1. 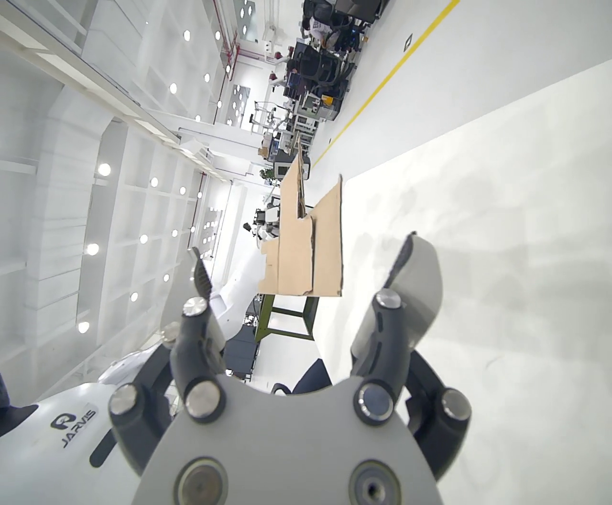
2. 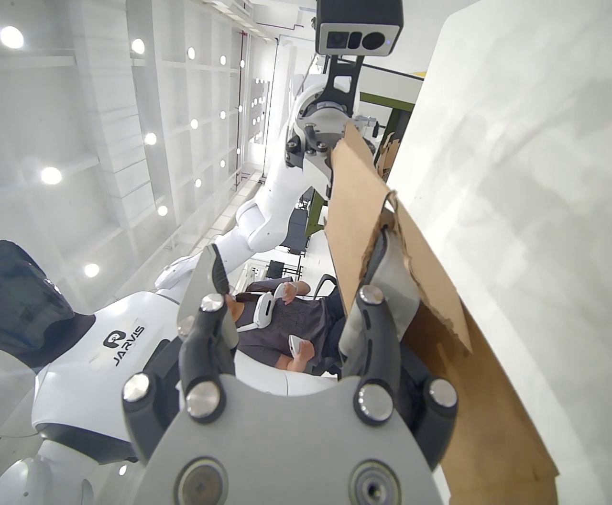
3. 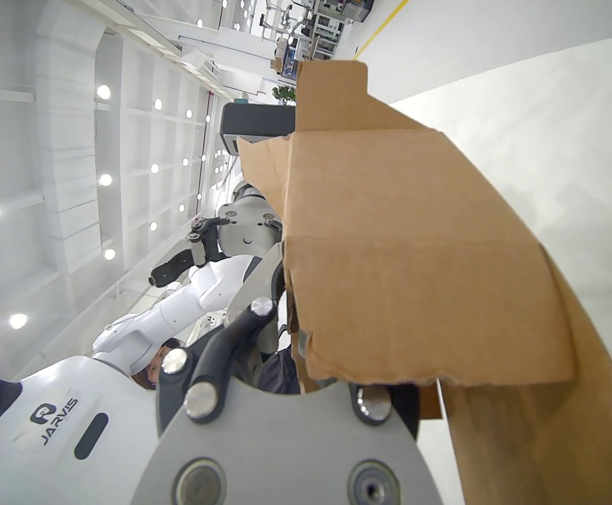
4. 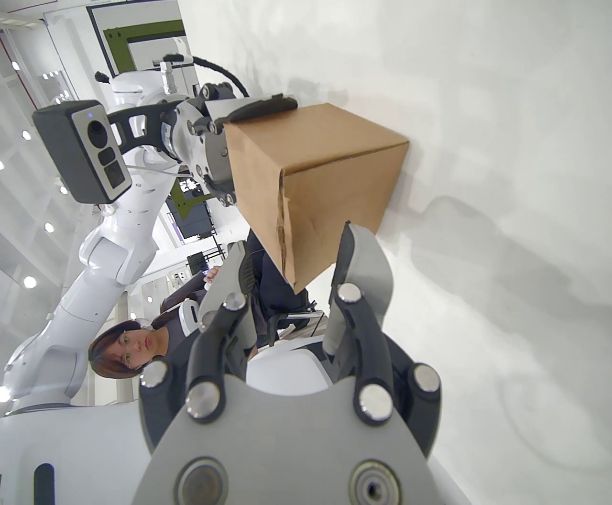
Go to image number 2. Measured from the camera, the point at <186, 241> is 6.3 m away.
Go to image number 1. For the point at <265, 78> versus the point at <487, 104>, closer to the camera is the point at <487, 104>.
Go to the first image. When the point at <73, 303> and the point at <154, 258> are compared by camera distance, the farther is the point at <154, 258>.
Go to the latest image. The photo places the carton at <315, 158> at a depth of 0.1 m.
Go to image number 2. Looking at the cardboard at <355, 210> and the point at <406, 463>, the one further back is the cardboard at <355, 210>.
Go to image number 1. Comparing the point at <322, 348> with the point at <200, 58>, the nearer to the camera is the point at <322, 348>.
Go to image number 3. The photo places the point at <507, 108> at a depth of 0.2 m.
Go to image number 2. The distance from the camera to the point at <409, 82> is 1.2 m.
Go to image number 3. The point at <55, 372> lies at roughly 0.4 m from the camera.
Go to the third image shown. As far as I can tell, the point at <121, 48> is 4.0 m from the camera.
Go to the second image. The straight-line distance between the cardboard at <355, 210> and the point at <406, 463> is 0.1 m.
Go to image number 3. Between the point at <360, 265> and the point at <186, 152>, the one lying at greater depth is the point at <186, 152>.
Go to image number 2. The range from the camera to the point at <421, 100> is 0.5 m.
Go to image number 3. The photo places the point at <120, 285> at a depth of 5.3 m.
